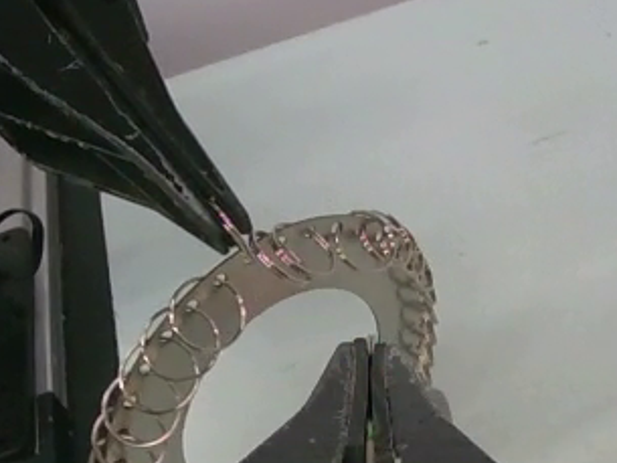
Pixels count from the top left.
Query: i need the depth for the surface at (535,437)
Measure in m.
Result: 0.376 metres
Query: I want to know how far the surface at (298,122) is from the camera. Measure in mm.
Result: 617 millimetres
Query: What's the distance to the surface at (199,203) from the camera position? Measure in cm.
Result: 23.7 centimetres
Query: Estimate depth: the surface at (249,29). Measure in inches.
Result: 29.7 inches
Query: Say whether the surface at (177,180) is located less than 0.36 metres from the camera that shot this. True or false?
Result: True
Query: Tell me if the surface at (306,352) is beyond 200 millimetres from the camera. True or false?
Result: True
